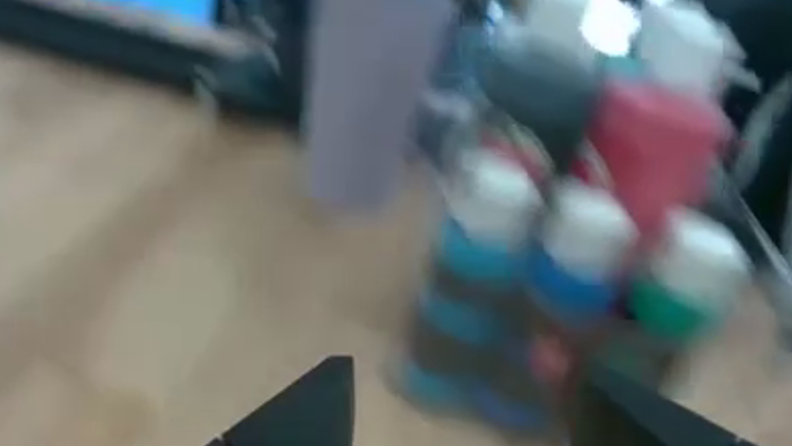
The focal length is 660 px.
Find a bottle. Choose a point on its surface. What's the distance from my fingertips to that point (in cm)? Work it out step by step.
Where the fingertips would meet: at (462, 383), depth: about 11.0 cm
Bottle: at (685, 292), depth: about 23.9 cm
Ahead = object depth - fingertip depth = 23.9 - 11.0 = 12.9 cm
Right of the fingertips: about 9.3 cm
Down from the fingertips: about -1.0 cm
Straight-line distance = sqrt(ahead^2 + right^2 + down^2) = sqrt(12.9^2 + 9.3^2 + (-1.0)^2) = 15.9 cm
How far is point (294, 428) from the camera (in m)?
0.077
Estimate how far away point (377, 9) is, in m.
0.345
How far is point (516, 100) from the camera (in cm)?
25.1
